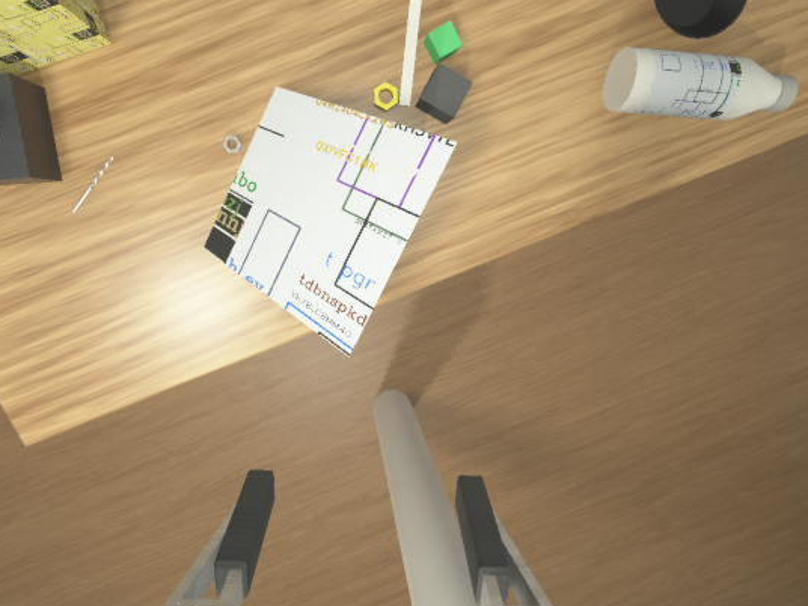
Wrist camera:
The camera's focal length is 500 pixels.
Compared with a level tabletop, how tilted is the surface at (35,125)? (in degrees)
90°
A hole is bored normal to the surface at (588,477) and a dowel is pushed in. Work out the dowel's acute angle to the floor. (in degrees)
90°
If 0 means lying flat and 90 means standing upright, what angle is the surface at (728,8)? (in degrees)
54°
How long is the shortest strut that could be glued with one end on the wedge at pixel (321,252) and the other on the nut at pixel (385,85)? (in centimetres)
2.4 cm
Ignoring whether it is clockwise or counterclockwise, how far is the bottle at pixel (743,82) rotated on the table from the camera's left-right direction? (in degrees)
4°
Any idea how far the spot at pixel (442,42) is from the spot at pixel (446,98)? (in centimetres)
4.6 cm
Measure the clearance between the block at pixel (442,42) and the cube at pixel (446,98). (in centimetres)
0.7 cm
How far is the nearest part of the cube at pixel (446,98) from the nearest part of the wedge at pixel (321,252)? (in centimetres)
4.0 cm
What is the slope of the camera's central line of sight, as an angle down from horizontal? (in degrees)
77°
